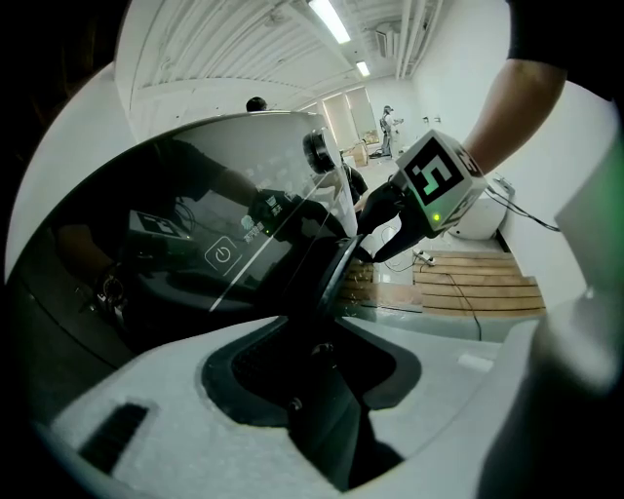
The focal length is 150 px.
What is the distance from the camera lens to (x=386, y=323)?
0.675 meters

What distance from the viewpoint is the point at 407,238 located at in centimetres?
19.0

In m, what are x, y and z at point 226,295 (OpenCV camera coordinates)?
(-0.051, 0.030, 0.078)

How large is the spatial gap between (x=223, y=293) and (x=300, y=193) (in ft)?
0.372

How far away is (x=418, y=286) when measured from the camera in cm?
84.7

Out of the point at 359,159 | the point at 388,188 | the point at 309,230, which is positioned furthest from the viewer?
the point at 359,159

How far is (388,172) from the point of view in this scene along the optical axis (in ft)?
9.825

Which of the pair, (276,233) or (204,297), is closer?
(204,297)

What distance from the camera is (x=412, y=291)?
0.773m

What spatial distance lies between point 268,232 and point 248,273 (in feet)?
0.112

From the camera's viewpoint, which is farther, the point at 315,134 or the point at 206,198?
the point at 315,134

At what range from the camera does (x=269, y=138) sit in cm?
10.9

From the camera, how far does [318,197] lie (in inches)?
6.90

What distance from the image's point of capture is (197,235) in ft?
0.217

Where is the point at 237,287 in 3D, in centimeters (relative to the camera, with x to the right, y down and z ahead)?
(-4.7, 2.6, 8.5)

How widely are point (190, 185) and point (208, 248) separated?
0.035m

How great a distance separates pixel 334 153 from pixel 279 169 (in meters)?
0.114
